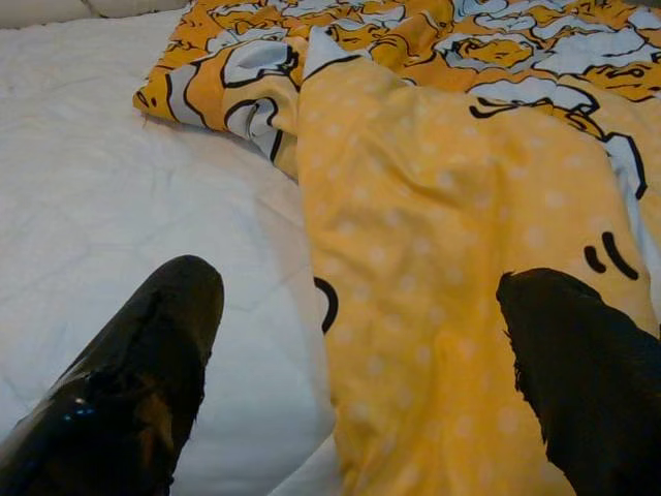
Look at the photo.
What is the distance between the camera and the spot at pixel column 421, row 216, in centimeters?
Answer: That's 26.4 cm.
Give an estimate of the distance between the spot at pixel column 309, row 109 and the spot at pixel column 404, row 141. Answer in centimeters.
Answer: Roughly 8.7 cm.
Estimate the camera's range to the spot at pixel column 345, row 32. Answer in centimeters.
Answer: Close to 73.1 cm.
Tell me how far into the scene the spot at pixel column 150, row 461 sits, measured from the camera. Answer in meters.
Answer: Roughly 0.062 m.
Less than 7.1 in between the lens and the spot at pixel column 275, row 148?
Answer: no
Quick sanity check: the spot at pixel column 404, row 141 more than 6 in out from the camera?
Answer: yes
